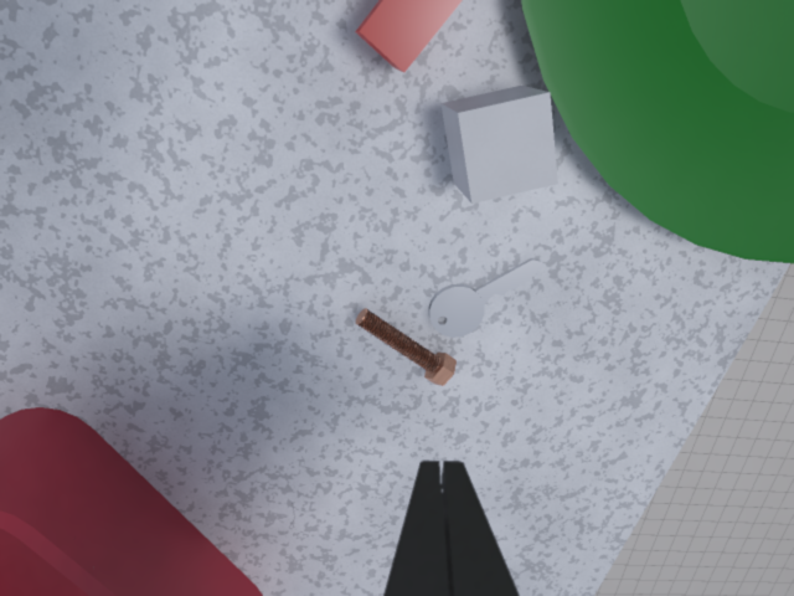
Q1. Suppose you drive the end effector forward by 20 cm. Would you still come up short of the bolt located at (410, 348)?
A1. No

Q2. Could you work out how far sideways the hand needs to shift to line up with the cube located at (501, 143)?
A2. Right: 2.4 cm

Q3. how far sideways is the key located at (472, 301) from the tool tip
A3. Right: 2.0 cm

Q4. How far left or right of the fingertips is pixel (648, 225)?
A4. Right: 9.2 cm

Q5. Compute the distance from the fingertips to the block located at (403, 27).
A5. Approx. 12.9 cm

Q6. Is the fingertip distance to pixel (517, 517) shorter than 10 cm?
A6. No

